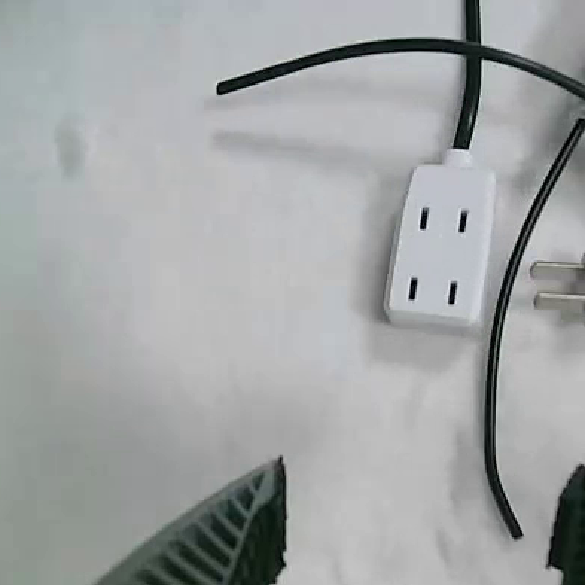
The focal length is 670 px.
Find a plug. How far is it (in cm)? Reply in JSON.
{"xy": [444, 237], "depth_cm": 20.2}
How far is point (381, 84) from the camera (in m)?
0.234
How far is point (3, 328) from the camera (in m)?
0.260
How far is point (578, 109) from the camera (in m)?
0.199
